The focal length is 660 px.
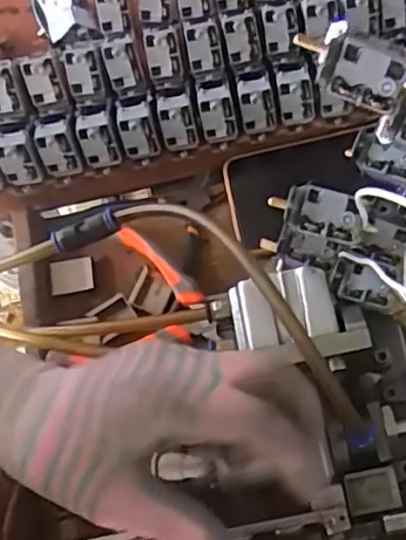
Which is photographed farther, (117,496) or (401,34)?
(401,34)

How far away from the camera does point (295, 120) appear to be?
0.471 m

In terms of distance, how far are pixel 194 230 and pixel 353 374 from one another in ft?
0.511

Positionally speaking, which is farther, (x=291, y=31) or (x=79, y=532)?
(x=291, y=31)

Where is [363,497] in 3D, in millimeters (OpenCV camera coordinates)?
(98, 139, 383)

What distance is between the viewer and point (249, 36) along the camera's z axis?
47.1 cm

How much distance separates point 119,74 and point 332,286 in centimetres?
22.3

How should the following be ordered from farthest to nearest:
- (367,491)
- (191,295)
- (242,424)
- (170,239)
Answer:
1. (170,239)
2. (191,295)
3. (367,491)
4. (242,424)

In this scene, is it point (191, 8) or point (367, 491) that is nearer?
point (367, 491)

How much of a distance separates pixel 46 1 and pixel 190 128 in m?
0.175

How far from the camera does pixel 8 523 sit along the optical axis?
406mm

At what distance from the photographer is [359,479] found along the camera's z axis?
383mm

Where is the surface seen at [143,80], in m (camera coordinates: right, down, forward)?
(-0.040, -0.133, 0.486)

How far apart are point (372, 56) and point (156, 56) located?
237 millimetres

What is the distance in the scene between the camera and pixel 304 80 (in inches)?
17.84

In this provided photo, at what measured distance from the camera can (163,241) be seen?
0.504 m

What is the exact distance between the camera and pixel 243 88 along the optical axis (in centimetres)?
45.9

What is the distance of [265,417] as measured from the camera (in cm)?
26.2

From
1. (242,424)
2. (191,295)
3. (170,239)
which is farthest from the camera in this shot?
(170,239)

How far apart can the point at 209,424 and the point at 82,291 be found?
244 millimetres

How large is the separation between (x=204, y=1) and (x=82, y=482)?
357 millimetres

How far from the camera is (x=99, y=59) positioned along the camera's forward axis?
0.477 m

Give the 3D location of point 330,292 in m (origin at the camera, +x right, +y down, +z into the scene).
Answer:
(0.075, 0.013, 0.380)
